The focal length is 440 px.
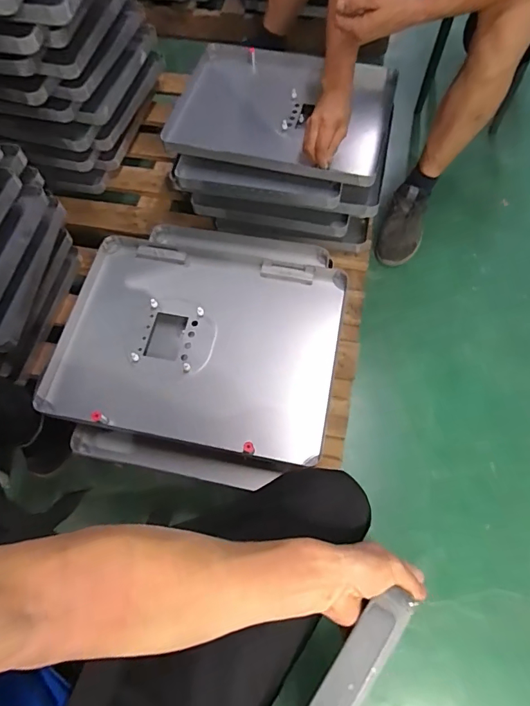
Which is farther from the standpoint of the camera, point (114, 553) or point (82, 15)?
point (82, 15)

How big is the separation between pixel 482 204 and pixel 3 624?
4.313ft

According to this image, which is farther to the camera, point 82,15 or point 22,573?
point 82,15

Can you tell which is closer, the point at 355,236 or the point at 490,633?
the point at 490,633

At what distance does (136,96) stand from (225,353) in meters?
0.792

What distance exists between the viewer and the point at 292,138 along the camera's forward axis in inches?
36.97

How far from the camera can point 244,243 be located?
0.850 metres

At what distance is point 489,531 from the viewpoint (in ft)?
2.750

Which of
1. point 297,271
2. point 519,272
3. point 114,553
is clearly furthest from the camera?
point 519,272

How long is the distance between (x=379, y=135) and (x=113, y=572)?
982 mm

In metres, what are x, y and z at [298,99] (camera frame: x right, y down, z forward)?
(0.075, -0.572, 0.982)

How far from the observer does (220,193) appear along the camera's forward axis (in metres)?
0.911

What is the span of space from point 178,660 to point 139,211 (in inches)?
36.48

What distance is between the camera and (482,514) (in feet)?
2.774

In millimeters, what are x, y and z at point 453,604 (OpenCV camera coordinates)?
(350, 467, 810)

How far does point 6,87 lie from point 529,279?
123.2 cm

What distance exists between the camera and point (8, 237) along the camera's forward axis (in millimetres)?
784

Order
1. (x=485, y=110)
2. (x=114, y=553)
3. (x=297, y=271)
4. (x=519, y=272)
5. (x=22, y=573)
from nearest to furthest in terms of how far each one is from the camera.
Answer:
1. (x=22, y=573)
2. (x=114, y=553)
3. (x=297, y=271)
4. (x=485, y=110)
5. (x=519, y=272)

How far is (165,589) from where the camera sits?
11.85 inches

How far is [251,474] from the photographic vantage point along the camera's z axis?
65.7 cm

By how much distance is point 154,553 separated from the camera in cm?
30.5

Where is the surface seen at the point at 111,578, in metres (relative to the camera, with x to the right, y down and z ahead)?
(-0.101, 0.148, 0.286)

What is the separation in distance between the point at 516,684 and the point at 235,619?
73.3 centimetres
